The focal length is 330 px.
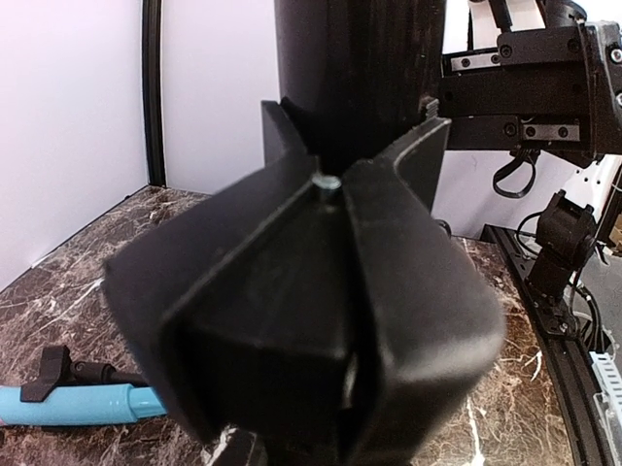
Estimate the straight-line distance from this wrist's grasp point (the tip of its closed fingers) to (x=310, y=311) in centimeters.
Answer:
7.5

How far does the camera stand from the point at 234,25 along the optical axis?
0.54m

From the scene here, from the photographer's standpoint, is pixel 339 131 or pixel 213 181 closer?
pixel 339 131

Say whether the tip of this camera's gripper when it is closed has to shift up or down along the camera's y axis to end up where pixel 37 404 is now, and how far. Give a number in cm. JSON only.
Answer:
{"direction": "down", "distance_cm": 7.9}

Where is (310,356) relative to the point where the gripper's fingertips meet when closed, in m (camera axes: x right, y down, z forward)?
(-0.002, -0.043, -0.064)

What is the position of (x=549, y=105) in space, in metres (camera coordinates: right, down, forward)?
(0.132, -0.069, 0.135)

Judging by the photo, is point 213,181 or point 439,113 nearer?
point 439,113

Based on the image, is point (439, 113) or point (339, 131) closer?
point (339, 131)

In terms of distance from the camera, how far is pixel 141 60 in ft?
1.89

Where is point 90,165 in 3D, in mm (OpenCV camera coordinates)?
(-387, -126, 515)

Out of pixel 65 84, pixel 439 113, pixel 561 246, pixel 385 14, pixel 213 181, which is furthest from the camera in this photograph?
pixel 213 181

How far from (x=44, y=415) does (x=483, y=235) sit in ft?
2.39

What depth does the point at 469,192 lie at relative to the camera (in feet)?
1.93

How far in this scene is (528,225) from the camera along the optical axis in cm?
58.6

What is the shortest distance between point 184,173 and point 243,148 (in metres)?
0.17

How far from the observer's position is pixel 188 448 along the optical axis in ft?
0.26

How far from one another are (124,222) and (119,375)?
1.135 ft

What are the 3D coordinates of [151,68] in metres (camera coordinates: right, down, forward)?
(-0.317, -0.348, 0.589)

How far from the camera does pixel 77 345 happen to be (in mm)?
288

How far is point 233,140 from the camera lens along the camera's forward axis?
654mm

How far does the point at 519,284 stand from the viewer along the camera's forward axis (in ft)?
1.43

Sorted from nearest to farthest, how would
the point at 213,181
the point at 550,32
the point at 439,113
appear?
the point at 550,32, the point at 439,113, the point at 213,181

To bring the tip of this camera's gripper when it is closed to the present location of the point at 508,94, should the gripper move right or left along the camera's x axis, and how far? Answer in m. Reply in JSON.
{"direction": "right", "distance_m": 0.112}

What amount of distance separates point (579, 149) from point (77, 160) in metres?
0.65

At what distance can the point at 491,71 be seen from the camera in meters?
0.15

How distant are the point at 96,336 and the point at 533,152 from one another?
41.9 centimetres

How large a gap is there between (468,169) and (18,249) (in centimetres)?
78.6
